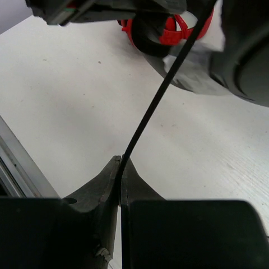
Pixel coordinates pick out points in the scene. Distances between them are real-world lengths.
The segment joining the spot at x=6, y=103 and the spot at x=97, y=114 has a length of 18cm.
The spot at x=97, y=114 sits 38cm from the camera.
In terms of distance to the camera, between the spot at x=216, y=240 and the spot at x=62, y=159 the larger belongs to the spot at x=62, y=159.
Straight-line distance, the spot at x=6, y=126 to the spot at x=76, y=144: 15cm.
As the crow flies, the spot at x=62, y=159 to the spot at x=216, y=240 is 34cm.
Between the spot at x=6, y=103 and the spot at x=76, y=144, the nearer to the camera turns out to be the spot at x=76, y=144.
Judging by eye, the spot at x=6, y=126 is 40cm from the camera.
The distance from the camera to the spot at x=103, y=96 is 40cm.
